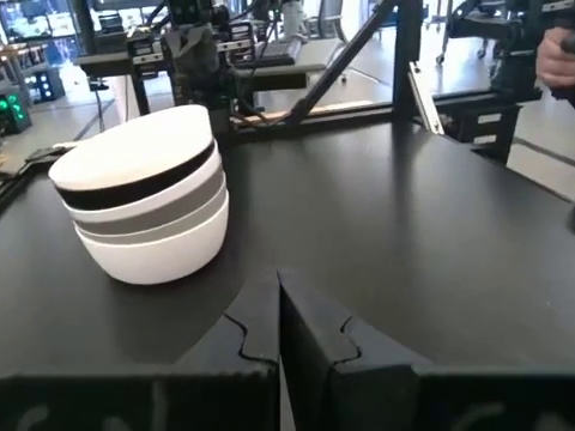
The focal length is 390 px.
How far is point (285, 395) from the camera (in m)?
0.270
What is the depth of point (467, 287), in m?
0.336
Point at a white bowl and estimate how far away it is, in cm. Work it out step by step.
Pixel: (155, 262)
Endpoints: (95, 261), (225, 231)
Span in pixels = √((225 − 95)² + (261 − 231)²) = 133 px
Physical span ≈ 13.1 cm
Depth = focal length × physical span / span in pixels = 390 × 13.1 / 133 = 38.4 cm
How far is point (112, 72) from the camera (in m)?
1.241
